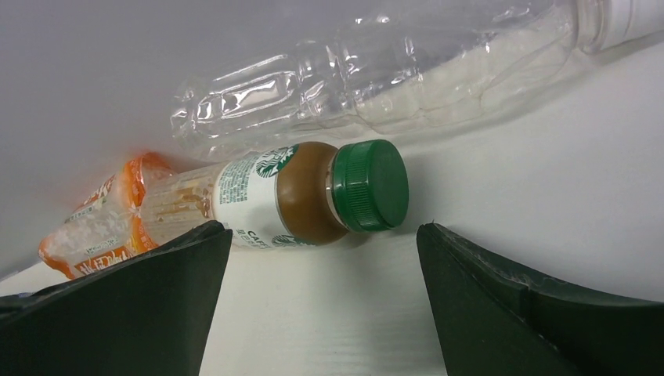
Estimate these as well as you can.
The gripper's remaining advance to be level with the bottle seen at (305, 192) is 1.1 centimetres.
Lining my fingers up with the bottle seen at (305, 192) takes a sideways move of 0.7 centimetres left.
